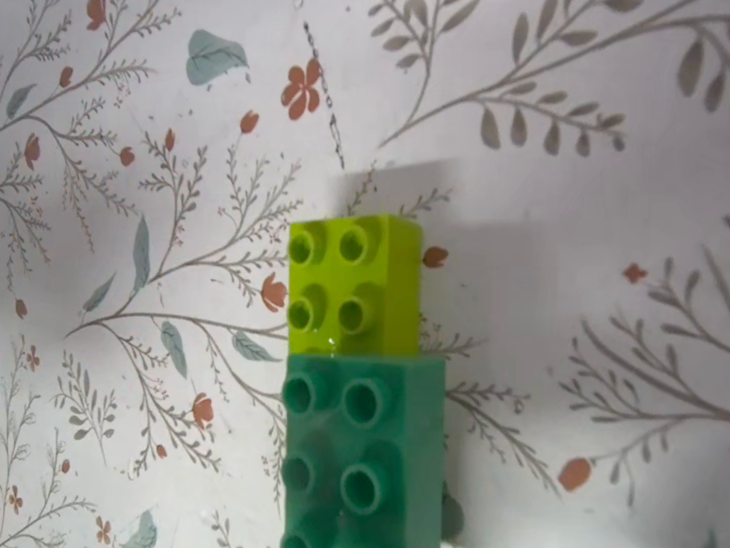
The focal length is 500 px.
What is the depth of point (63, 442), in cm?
24.4
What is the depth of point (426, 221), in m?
0.138
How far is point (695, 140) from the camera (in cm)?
10.5
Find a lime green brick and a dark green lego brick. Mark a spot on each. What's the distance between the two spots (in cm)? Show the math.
Lime green brick: at (353, 310), depth ~ 12.6 cm
Dark green lego brick: at (362, 466), depth ~ 10.0 cm
Gap in the image plane ~ 3.1 cm
Depth gap = 12.6 - 10.0 = 2.6 cm
Total distance = sqrt(gap in the image plane**2 + depth gap**2) = sqrt(3.1**2 + 2.6**2) = 4.0 cm
